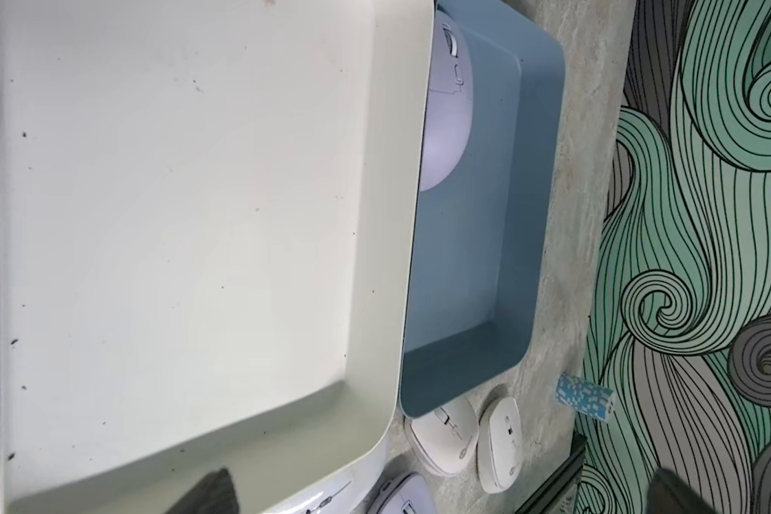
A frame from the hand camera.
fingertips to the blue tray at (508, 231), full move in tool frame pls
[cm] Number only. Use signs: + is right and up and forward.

+6.7, -11.9, +33.1

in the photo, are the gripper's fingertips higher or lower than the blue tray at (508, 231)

lower

